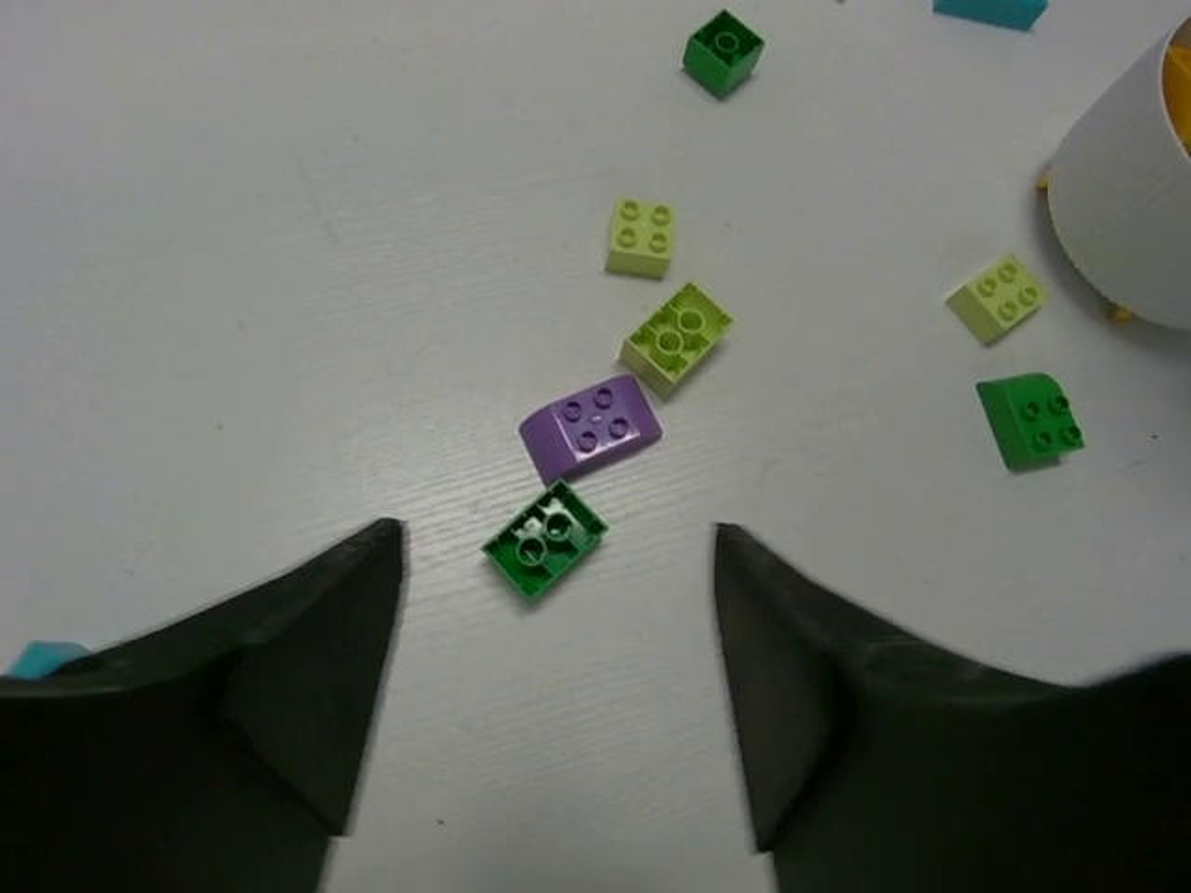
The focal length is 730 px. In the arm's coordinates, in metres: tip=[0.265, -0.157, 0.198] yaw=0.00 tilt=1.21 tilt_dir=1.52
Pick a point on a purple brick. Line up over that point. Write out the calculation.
Purple brick: at (598, 426)
Going straight down, the gripper lands at: (516, 623)
Offset right in the picture ≈ 0.033 m
Offset up in the picture ≈ 0.088 m
Picture right, in the arm's axes = (cos(yaw), sin(yaw)) = (cos(0.00), sin(0.00)) = (1.000, 0.000)
Picture up, in the arm's axes = (-sin(yaw), cos(yaw)) = (0.000, 1.000)
Move = offset right * picture right + offset up * picture up = 0.033 * (1.000, 0.000) + 0.088 * (0.000, 1.000) = (0.033, 0.088) m
Goal = tip + move = (0.265, -0.157) + (0.033, 0.088) = (0.298, -0.069) m
Distance to move = sqrt(0.033^2 + 0.088^2) = 0.094 m
Lined up already (within 0.02 m)? 0.094 >= 0.02, so no
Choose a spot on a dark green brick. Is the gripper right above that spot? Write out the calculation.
Dark green brick: at (721, 54)
Going straight down, the gripper lands at: (516, 623)
Offset right in the picture ≈ 0.102 m
Offset up in the picture ≈ 0.313 m
Picture right, in the arm's axes = (cos(yaw), sin(yaw)) = (cos(0.00), sin(0.00)) = (1.000, 0.000)
Picture up, in the arm's axes = (-sin(yaw), cos(yaw)) = (0.000, 1.000)
Move = offset right * picture right + offset up * picture up = 0.102 * (1.000, 0.000) + 0.313 * (0.000, 1.000) = (0.102, 0.313) m
Goal = tip + move = (0.265, -0.157) + (0.102, 0.313) = (0.367, 0.156) m
Distance to move = sqrt(0.102^2 + 0.313^2) = 0.329 m
Lined up (within 0.02 m)? 0.329 >= 0.02, so no
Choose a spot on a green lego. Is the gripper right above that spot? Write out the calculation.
Green lego: at (1028, 410)
Going straight down, the gripper lands at: (516, 623)
Offset right in the picture ≈ 0.248 m
Offset up in the picture ≈ 0.105 m
Picture right, in the arm's axes = (cos(yaw), sin(yaw)) = (cos(0.00), sin(0.00)) = (1.000, 0.000)
Picture up, in the arm's axes = (-sin(yaw), cos(yaw)) = (0.000, 1.000)
Move = offset right * picture right + offset up * picture up = 0.248 * (1.000, 0.000) + 0.105 * (0.000, 1.000) = (0.248, 0.105) m
Goal = tip + move = (0.265, -0.157) + (0.248, 0.105) = (0.513, -0.052) m
Distance to move = sqrt(0.248^2 + 0.105^2) = 0.269 m
Lined up (within 0.02 m)? 0.269 >= 0.02, so no
